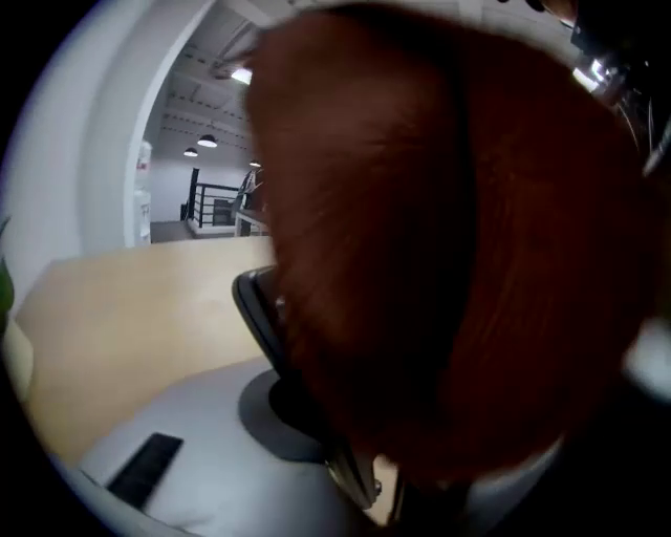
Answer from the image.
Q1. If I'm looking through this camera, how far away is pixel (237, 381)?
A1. 175 mm

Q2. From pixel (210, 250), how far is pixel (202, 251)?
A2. 29 mm

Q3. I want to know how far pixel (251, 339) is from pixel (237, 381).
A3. 87 mm

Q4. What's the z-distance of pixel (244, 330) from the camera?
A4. 265 mm

